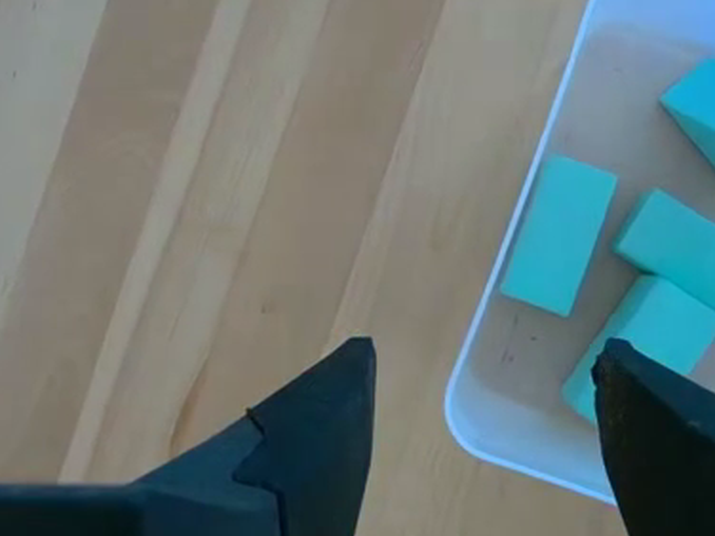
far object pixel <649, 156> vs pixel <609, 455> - pixel <649, 156>
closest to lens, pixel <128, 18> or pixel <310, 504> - pixel <310, 504>
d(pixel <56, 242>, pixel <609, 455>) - 268 millimetres
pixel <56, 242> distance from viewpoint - 292 millimetres
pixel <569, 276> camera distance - 245 millimetres
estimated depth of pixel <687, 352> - 223 millimetres
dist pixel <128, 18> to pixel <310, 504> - 274 millimetres
